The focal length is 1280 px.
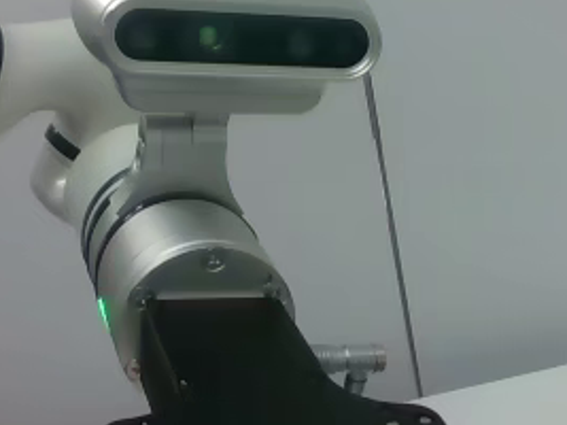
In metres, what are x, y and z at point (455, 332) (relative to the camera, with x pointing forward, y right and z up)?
(0.925, 0.124, -0.087)

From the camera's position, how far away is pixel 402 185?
0.91 m

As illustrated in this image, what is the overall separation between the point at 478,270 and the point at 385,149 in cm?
11.1

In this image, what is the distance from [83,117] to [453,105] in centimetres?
39.5

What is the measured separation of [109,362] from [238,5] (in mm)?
555

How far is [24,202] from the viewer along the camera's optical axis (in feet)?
2.96

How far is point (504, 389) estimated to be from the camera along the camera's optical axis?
0.82 m

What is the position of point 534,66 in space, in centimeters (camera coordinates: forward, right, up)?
(88.8, 17.5, 10.1)

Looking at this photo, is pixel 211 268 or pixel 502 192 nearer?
pixel 211 268

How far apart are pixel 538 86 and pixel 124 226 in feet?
1.65

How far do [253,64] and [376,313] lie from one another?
1.759 ft

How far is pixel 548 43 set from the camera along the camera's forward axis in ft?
2.90

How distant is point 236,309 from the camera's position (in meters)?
0.42

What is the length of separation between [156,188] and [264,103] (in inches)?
2.27

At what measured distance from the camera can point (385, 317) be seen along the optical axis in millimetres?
923

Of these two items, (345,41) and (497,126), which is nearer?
(345,41)

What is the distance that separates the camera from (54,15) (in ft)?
2.89

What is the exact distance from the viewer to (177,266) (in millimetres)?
427

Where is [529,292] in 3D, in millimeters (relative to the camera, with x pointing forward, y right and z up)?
(919, 177, -58)

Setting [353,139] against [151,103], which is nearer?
[151,103]

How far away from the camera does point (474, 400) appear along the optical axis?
814mm
